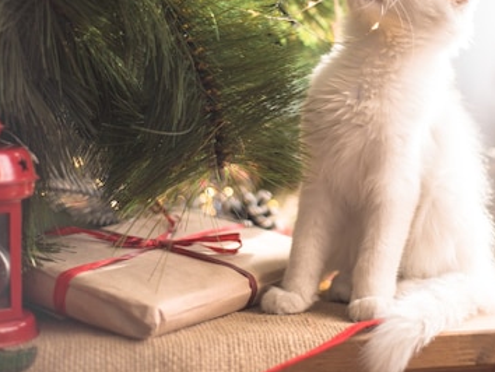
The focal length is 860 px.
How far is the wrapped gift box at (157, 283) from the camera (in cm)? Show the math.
Opposite edges: (26, 300), (290, 251)
Actual size ≈ 25.6 cm
Size in the image = √((290 − 26)² + (300 − 251)²) = 269 px
Distance from the camera = focal length × actual size / size in the image = 860 × 25.6 / 269 = 81.8 cm
